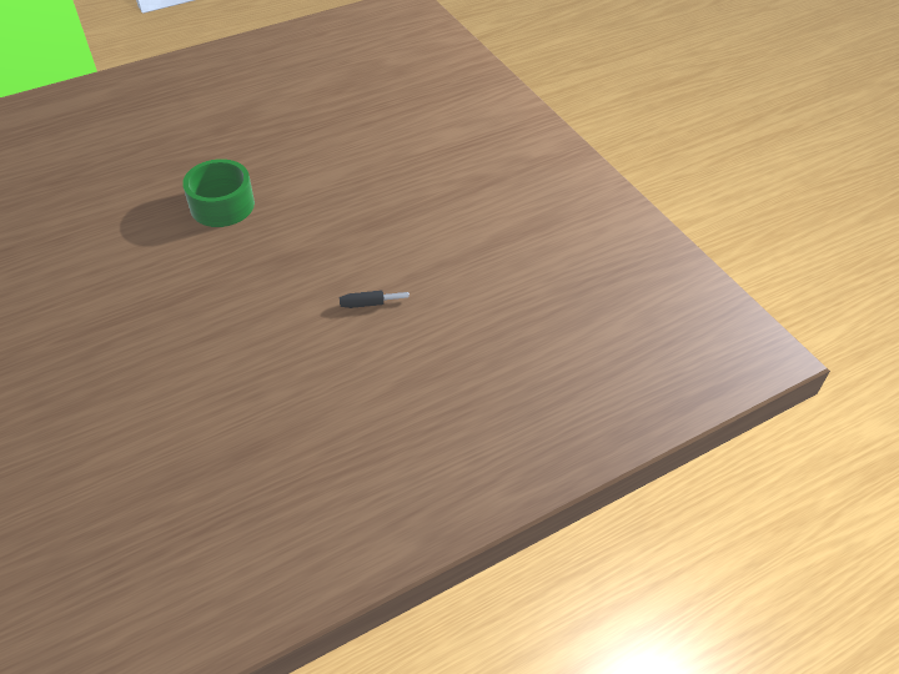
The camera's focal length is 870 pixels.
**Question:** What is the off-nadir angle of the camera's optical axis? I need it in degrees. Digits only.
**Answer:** 40

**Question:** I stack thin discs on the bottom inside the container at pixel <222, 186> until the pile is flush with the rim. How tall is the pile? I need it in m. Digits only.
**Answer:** 0.024

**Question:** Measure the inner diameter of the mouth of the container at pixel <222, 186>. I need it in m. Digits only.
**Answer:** 0.041

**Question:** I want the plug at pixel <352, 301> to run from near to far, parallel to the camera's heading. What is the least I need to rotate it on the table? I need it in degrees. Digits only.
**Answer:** 81

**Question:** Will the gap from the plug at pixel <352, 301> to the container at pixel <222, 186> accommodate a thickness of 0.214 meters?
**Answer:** No.

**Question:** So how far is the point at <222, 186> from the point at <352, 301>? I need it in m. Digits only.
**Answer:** 0.171

